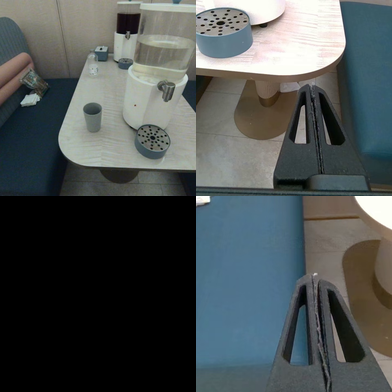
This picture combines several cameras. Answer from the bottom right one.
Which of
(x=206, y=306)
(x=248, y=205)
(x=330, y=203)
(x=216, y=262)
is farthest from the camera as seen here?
(x=330, y=203)

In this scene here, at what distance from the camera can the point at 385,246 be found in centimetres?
108.0

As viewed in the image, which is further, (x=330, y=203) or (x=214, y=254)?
(x=330, y=203)

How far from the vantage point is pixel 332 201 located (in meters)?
1.63

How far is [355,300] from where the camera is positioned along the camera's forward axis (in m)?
1.26

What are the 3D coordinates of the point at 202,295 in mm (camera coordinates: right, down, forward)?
(-242, 5, 710)

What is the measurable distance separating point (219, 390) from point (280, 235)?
0.49 meters

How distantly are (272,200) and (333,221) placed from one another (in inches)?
30.24

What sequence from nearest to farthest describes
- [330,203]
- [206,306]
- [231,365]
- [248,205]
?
[231,365] → [206,306] → [248,205] → [330,203]

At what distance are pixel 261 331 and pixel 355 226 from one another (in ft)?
4.01

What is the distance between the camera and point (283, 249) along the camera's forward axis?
2.667ft

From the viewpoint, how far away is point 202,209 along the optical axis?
100.1cm

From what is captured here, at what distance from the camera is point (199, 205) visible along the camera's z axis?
1.02 meters

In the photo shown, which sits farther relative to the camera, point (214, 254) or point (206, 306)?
point (214, 254)

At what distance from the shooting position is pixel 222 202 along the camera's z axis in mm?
1017

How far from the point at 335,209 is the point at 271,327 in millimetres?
1229

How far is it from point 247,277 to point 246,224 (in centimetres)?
25.4

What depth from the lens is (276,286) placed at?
722 millimetres

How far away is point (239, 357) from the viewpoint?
58.5cm

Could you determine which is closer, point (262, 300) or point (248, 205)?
point (262, 300)

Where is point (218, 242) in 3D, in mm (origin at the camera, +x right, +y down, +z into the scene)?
(-243, -166, 859)

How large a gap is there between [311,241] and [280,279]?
0.89 meters

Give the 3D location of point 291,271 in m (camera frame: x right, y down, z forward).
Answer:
(-0.009, -0.063, 0.755)
